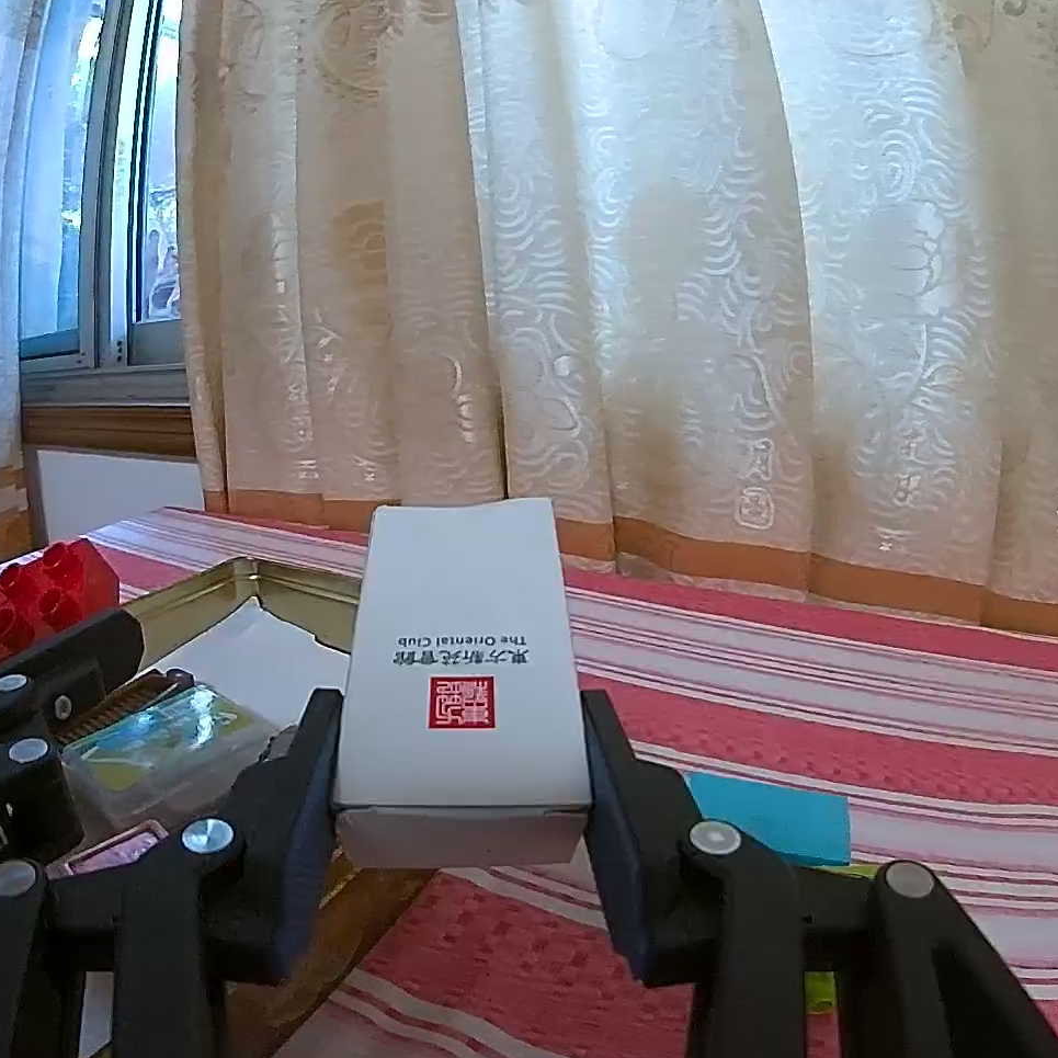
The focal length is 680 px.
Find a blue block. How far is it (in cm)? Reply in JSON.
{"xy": [804, 825], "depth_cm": 19.6}
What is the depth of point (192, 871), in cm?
6.9
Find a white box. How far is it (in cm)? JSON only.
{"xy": [462, 750], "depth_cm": 10.3}
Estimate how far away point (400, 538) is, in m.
0.143
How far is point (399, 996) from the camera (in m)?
0.168
